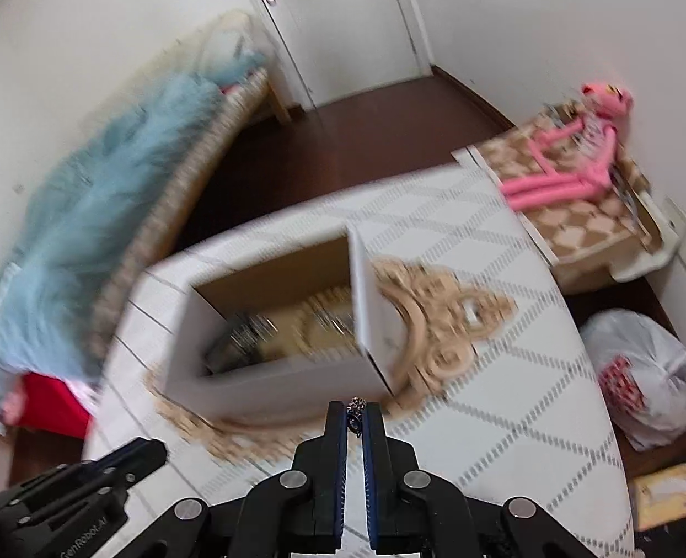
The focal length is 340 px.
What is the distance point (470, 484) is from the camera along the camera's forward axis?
182mm

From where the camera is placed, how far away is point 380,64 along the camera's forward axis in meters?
2.014

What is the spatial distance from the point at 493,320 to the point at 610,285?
24.54 inches

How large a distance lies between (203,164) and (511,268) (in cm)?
100.7

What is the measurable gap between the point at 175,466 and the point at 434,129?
1607mm

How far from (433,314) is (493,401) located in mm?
92

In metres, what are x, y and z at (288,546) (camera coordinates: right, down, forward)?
(-0.012, 0.057, 0.056)

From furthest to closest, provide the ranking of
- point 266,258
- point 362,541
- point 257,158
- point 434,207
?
point 257,158 > point 434,207 > point 266,258 > point 362,541

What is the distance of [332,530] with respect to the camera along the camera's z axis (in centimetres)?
5.8

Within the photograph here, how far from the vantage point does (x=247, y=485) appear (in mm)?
231

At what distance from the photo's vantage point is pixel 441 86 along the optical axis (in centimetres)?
185.2

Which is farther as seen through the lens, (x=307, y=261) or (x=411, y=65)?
(x=411, y=65)

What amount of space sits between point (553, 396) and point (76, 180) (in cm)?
221.6

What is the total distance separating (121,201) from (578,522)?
2.959 ft

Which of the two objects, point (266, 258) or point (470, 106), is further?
point (470, 106)

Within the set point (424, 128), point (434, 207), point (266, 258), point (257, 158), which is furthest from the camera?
point (257, 158)

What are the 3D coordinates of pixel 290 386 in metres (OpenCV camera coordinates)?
(-0.037, 0.075, 0.230)

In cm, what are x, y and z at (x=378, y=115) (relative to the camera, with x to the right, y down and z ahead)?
(18.9, -93.4, 177.2)

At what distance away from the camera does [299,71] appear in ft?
6.639

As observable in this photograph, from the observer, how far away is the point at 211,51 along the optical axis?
1.701 m

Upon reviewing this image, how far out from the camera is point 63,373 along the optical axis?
1.373 feet

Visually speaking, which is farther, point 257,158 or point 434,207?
point 257,158

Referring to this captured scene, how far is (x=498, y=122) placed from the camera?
1.288 meters
